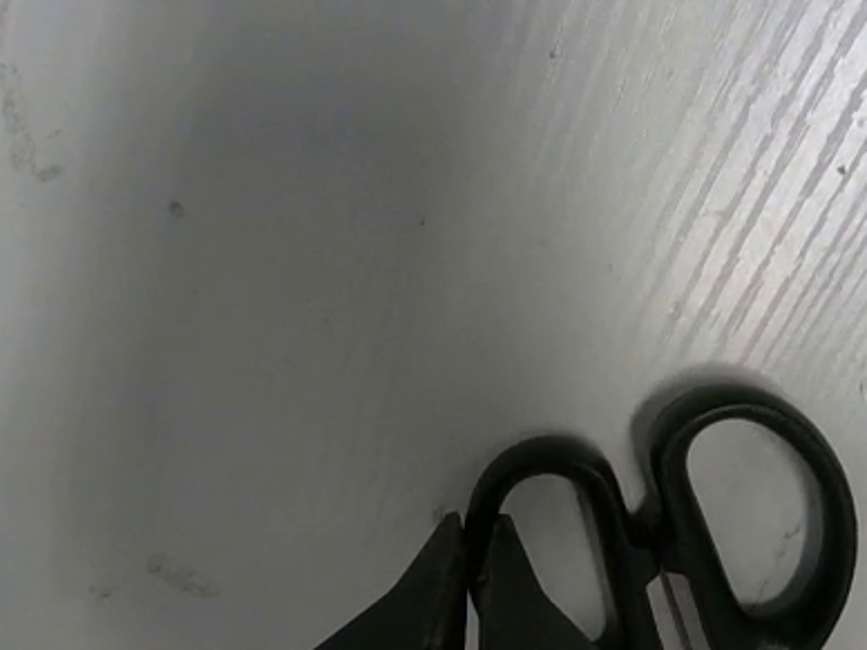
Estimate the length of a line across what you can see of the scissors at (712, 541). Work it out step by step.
Physical size ≈ 5.9 cm
Edge pixels: (540, 435), (837, 618)
Apparent size = sqrt((837 - 540)^2 + (618 - 435)^2) = 349 px
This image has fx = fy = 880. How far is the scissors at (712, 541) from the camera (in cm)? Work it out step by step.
Depth = focal length * physical size / apparent size = 880 * 5.9 / 349 = 14.9 cm
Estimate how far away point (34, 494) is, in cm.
15.9
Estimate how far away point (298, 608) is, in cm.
16.3
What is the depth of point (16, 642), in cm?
17.1
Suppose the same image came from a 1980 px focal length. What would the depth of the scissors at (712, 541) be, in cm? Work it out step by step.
Depth = focal length * physical size / apparent size = 1980 * 5.9 / 349 = 33.5 cm
